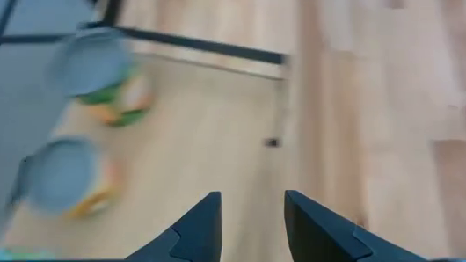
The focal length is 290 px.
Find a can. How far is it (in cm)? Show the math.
Location: (69, 177)
Endpoints: (69, 137), (69, 216)
Size in pixels = 216 - 137 = 79 px
Real size ~ 6.3 cm
Distance from the camera = focal length * real size / size in pixels = 290 * 6.3 / 79 = 23.1 cm
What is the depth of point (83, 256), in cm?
22.9
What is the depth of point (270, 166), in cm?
38.7
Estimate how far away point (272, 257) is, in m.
0.347
